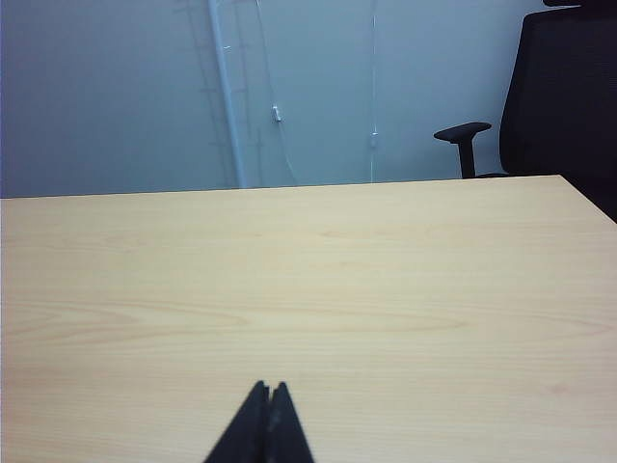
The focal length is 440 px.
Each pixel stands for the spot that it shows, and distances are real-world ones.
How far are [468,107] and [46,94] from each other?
1777 mm

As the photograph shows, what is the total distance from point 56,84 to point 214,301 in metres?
1.902

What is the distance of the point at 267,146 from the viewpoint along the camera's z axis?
1893 mm

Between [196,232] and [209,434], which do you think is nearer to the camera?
[209,434]

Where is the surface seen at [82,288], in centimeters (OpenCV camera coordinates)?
(-25.7, 6.5, 49.0)

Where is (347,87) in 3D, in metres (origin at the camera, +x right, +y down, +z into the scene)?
(0.133, -0.567, 1.745)

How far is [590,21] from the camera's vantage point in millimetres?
1313

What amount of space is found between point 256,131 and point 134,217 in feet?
4.139

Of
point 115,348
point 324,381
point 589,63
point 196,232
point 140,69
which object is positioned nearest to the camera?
point 324,381

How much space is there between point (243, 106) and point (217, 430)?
169.1cm

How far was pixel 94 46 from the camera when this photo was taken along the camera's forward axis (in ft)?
5.941

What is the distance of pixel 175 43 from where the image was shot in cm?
177.2

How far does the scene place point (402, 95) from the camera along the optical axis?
1.723 meters

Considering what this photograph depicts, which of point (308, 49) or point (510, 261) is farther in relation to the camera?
point (308, 49)

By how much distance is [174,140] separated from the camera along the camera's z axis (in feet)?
6.362

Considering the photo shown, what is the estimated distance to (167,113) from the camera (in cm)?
189.2

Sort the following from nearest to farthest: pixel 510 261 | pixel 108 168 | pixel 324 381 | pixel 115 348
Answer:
pixel 324 381 → pixel 115 348 → pixel 510 261 → pixel 108 168

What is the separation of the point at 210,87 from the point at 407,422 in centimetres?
176.5

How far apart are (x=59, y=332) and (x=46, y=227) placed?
321mm

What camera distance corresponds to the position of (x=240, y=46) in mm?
1745

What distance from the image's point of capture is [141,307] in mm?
445

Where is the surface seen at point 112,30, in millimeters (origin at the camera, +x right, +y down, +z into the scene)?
(-814, -805, 1777)

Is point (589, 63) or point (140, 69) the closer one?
point (589, 63)
